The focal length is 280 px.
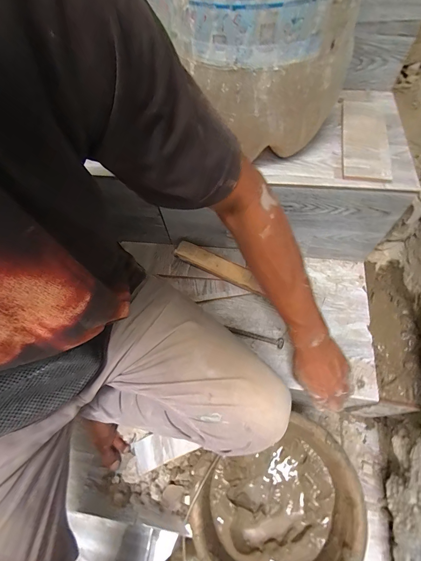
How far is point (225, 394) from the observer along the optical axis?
361 millimetres

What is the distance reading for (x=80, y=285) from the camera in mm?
240

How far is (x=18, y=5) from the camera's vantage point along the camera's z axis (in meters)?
0.131

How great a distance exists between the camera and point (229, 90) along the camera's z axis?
323 mm

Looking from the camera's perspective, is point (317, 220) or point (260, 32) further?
point (317, 220)

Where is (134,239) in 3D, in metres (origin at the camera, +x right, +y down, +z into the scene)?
(-0.166, -0.091, 0.606)

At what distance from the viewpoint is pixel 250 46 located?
285 mm

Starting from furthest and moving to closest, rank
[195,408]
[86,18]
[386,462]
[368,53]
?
[386,462] → [368,53] → [195,408] → [86,18]

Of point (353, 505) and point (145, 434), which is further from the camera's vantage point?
point (145, 434)

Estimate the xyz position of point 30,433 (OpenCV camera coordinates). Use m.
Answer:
(-0.247, 0.209, 0.380)

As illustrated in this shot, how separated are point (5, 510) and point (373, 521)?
61.2 cm

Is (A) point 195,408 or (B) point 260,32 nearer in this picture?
(B) point 260,32

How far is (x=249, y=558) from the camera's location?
1.422 feet

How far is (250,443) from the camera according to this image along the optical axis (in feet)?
1.174

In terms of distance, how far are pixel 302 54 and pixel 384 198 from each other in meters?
0.226

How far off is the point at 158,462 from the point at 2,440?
0.961 ft

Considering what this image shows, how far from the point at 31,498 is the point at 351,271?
62.9 cm

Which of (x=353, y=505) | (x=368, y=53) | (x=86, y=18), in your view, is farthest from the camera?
(x=368, y=53)

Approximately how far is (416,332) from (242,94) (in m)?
0.477

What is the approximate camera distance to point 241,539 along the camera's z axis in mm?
459

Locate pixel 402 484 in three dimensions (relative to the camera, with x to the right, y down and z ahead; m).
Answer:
(0.316, 0.337, 0.457)

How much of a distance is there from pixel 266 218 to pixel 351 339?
311mm

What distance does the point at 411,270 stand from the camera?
1.758 ft
